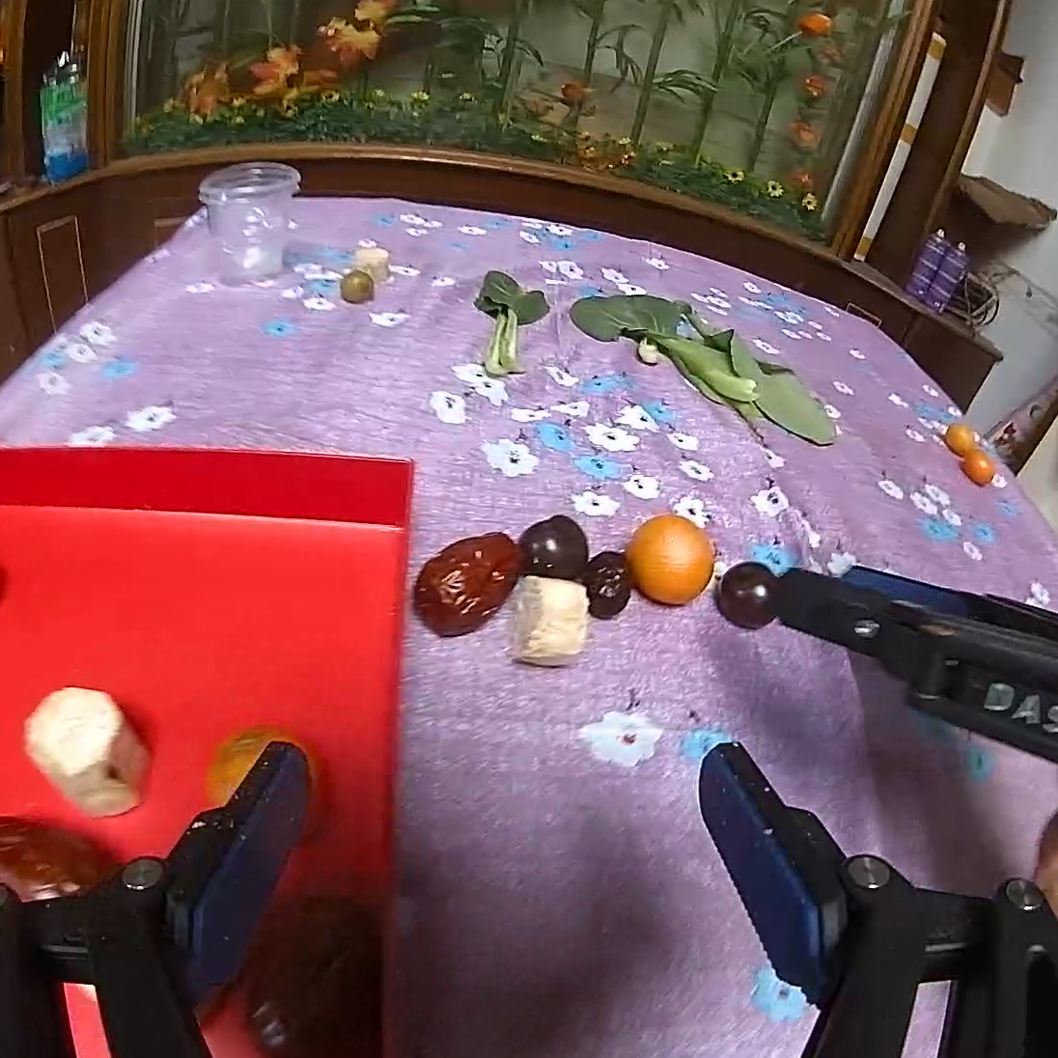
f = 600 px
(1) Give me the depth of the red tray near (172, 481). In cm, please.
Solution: The camera is 20.6 cm from the red tray near (172, 481).
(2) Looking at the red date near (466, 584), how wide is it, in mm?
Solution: My estimate is 28 mm.
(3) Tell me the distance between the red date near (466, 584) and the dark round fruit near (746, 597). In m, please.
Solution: Looks like 0.115 m.
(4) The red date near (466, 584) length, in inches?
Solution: 1.7 in, roughly.
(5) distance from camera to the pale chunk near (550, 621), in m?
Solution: It's roughly 0.189 m from the lens.
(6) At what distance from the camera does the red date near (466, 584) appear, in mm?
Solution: It's roughly 198 mm from the lens.
